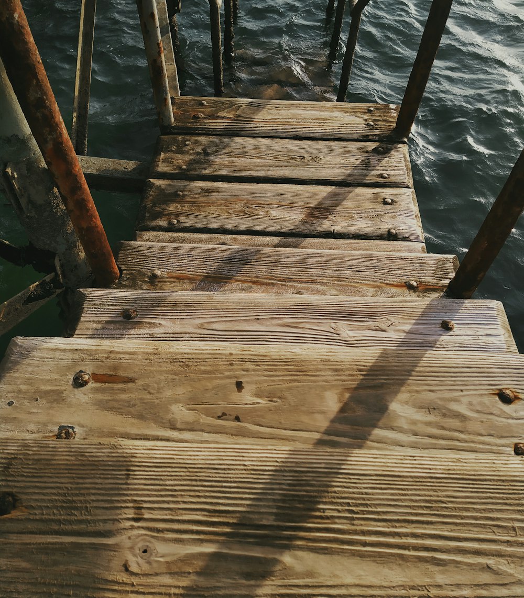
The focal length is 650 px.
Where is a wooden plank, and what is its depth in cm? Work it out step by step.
Location: (292, 319)
Edges: (73, 316), (510, 331)
Size in pixels = sqrt((510 - 73)^2 + (331 - 316)^2) = 437 px
Actual size: about 79.0 cm
Distance = focal length * actual size / size in pixels = 650 * 79.0 / 437 = 117.5 cm
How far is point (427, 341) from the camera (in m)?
1.12
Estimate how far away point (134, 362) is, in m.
1.01
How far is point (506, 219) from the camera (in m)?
1.18
